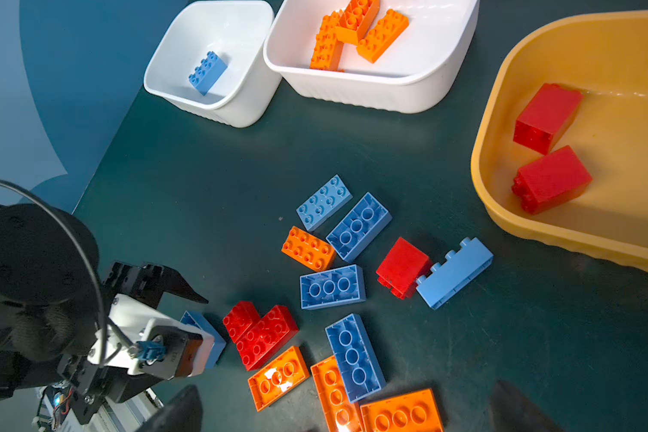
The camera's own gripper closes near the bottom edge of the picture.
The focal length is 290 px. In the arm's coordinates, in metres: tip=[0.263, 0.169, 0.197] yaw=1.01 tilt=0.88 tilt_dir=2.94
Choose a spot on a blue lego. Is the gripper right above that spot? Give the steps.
Blue lego: at (450, 276)
Spot straight below the gripper: (418, 376)
Gap right in the image ≈ 0.037 m
Gap up in the image ≈ 0.075 m
Image right, in the arm's axes = (cos(yaw), sin(yaw)) = (cos(1.01), sin(1.01)) = (0.532, 0.847)
Image up, in the arm's axes = (-sin(yaw), cos(yaw)) = (-0.847, 0.532)
Move = gap right · image right + gap up · image up = 0.037 · (0.532, 0.847) + 0.075 · (-0.847, 0.532) = (-0.044, 0.071) m
New position = tip + move = (0.263, 0.169) + (-0.044, 0.071) = (0.219, 0.240) m
Distance to move = √((-0.044)² + 0.071²) = 0.084 m
Lined up (within 0.02 m)? 0.084 ≥ 0.02, so no
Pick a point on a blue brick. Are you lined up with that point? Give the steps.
Blue brick: at (358, 365)
Spot straight below the gripper: (418, 376)
Gap right in the image ≈ -0.052 m
Gap up in the image ≈ 0.008 m
Image right, in the arm's axes = (cos(yaw), sin(yaw)) = (cos(1.01), sin(1.01)) = (0.532, 0.847)
Image up, in the arm's axes = (-sin(yaw), cos(yaw)) = (-0.847, 0.532)
Move = gap right · image right + gap up · image up = -0.052 · (0.532, 0.847) + 0.008 · (-0.847, 0.532) = (-0.034, -0.040) m
New position = tip + move = (0.263, 0.169) + (-0.034, -0.040) = (0.229, 0.129) m
Distance to move = √((-0.034)² + (-0.040)²) = 0.052 m
Lined up (within 0.02 m)? 0.052 ≥ 0.02, so no
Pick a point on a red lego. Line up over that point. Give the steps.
Red lego: at (544, 120)
Spot straight below the gripper: (418, 376)
Gap right in the image ≈ 0.127 m
Gap up in the image ≈ 0.193 m
Image right, in the arm's axes = (cos(yaw), sin(yaw)) = (cos(1.01), sin(1.01)) = (0.532, 0.847)
Image up, in the arm's axes = (-sin(yaw), cos(yaw)) = (-0.847, 0.532)
Move = gap right · image right + gap up · image up = 0.127 · (0.532, 0.847) + 0.193 · (-0.847, 0.532) = (-0.096, 0.210) m
New position = tip + move = (0.263, 0.169) + (-0.096, 0.210) = (0.167, 0.379) m
Distance to move = √((-0.096)² + 0.210²) = 0.231 m
Lined up before the move (within 0.02 m)? 0.231 ≥ 0.02, so no
